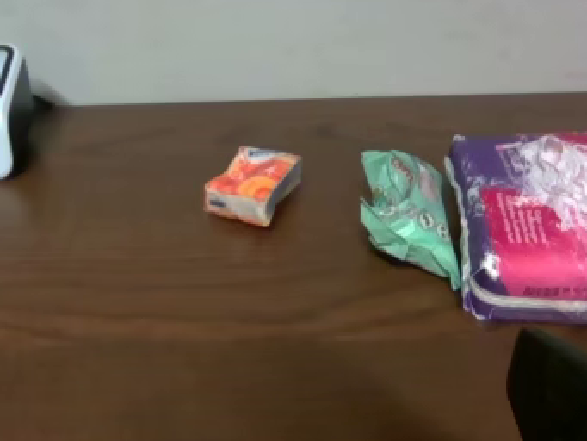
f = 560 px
[request] Quick one: depth of point (x=298, y=42)? Report lengths in centimeters.
[reply] ~58.5 cm
[request] How much distance separates the camera from point (x=296, y=395)? Report lengths in centimeters.
[reply] ~30.0 cm
[request] Let me know the depth of point (x=54, y=354). Report lengths in centimeters.
[reply] ~31.0 cm
[request] Which sits closer to the camera, point (x=216, y=240) or point (x=224, y=149), in this frame?
[reply] point (x=216, y=240)
